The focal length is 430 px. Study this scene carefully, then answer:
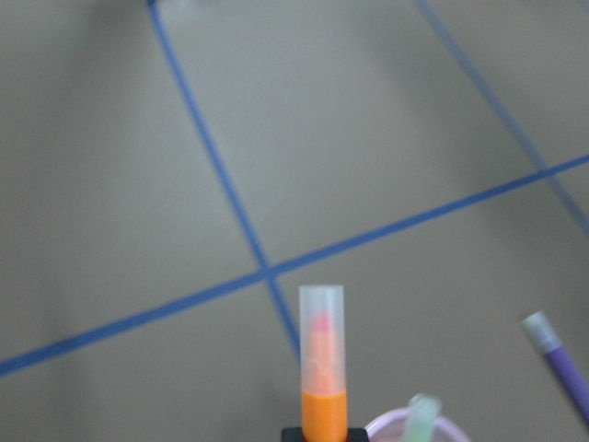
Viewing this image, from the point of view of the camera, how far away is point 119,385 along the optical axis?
0.296m

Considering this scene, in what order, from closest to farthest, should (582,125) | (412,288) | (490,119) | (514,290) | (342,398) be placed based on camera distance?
1. (342,398)
2. (412,288)
3. (514,290)
4. (490,119)
5. (582,125)

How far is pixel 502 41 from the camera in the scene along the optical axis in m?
0.603

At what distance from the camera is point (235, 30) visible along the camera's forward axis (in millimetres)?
484

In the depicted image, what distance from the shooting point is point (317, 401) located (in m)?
0.152

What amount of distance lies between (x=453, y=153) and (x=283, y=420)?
33.4cm

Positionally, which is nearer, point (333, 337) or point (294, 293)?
point (333, 337)

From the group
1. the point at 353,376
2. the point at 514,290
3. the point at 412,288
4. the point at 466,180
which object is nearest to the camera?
the point at 353,376

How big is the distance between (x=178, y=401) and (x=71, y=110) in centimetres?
27.2

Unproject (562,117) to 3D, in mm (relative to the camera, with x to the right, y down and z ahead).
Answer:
(352, -139, 559)

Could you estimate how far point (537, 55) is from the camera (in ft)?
2.001

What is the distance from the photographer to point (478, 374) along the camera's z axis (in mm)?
364

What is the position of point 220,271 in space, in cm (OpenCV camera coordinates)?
(-6.1, 4.0, 35.1)

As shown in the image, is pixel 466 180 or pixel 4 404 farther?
pixel 466 180

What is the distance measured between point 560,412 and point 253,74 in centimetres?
43.4

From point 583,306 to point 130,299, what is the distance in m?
0.426

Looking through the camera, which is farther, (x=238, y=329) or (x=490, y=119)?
(x=490, y=119)

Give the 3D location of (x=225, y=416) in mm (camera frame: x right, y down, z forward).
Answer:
(-49, 137, 303)

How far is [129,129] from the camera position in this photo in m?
0.392

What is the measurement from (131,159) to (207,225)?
0.091 metres

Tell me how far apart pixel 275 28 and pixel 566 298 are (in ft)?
1.409

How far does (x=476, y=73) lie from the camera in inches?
21.91

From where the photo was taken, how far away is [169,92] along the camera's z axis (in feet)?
1.386
